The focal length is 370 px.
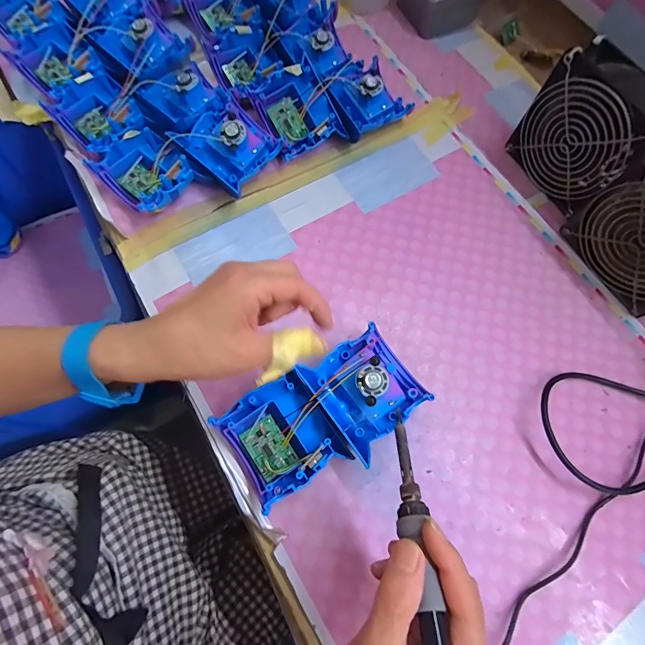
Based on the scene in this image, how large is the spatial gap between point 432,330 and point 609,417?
17.5 centimetres

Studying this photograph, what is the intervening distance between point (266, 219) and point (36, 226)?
64.4 cm

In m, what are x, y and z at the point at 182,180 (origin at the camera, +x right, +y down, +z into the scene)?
(-0.136, -0.138, 0.364)

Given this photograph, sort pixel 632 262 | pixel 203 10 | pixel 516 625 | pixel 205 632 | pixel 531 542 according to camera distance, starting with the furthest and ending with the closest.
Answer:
pixel 203 10 → pixel 205 632 → pixel 632 262 → pixel 531 542 → pixel 516 625

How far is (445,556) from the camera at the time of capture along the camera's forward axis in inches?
7.98

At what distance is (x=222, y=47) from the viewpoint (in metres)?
0.428

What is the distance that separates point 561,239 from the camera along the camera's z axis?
404 millimetres

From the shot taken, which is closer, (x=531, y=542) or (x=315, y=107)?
(x=531, y=542)

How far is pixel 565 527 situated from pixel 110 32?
2.166 ft

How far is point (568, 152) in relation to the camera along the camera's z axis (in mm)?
378

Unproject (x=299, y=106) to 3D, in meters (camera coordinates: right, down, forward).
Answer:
(-0.024, -0.234, 0.405)

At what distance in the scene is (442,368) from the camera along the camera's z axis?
351 mm

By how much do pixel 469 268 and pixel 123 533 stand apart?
42.6 cm

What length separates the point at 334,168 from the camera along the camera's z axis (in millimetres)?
422

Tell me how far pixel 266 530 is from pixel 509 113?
542mm

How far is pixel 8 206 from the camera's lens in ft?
2.335

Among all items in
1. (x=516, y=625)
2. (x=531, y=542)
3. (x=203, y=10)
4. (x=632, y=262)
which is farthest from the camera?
(x=203, y=10)

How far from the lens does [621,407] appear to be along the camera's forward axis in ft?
1.126

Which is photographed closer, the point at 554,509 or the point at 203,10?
the point at 554,509

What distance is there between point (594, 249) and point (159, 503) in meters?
0.539

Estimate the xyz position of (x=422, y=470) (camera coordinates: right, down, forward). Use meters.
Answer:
(0.084, 0.125, 0.315)

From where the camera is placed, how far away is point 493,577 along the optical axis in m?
0.293

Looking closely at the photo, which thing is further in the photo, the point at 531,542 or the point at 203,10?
the point at 203,10
